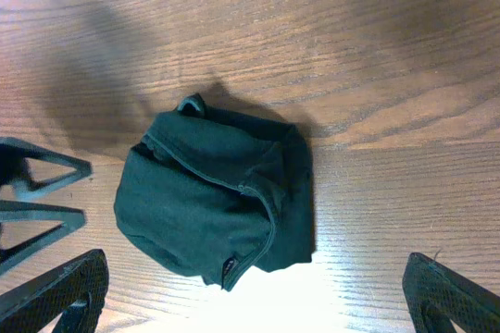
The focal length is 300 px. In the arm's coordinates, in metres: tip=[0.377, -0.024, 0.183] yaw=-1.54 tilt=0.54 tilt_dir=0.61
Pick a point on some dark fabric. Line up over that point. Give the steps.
Dark fabric: at (214, 202)
Spot straight below the gripper: (321, 205)
Error right in the image ≈ -0.076 m
Error up in the image ≈ 0.007 m
Image right, in the arm's axes = (cos(yaw), sin(yaw)) = (cos(-1.54), sin(-1.54)) = (0.031, -1.000)
Image up, in the arm's axes = (-sin(yaw), cos(yaw)) = (1.000, 0.031)
Move = error right × image right + error up × image up = -0.076 × (0.031, -1.000) + 0.007 × (1.000, 0.031) = (0.005, 0.076) m
Target = tip + move = (0.377, -0.024) + (0.005, 0.076) = (0.382, 0.052) m
Length of the move = √(0.005² + 0.076²) = 0.076 m
Lined up before moving (within 0.02 m)? 0.076 ≥ 0.02, so no
